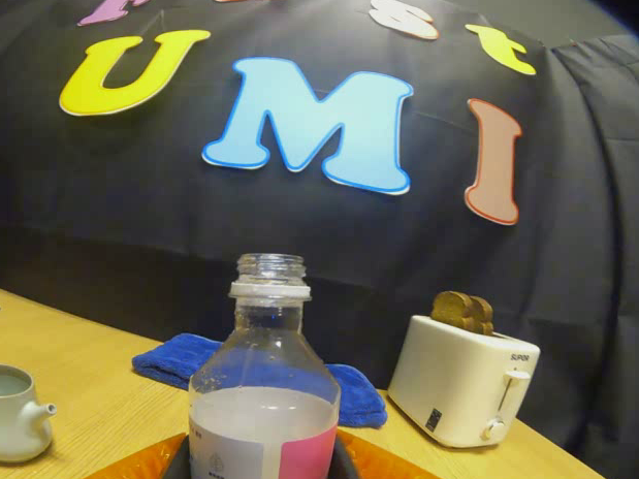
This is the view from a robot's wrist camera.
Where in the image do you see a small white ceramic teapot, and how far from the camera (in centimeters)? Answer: column 0, row 424, 10 cm
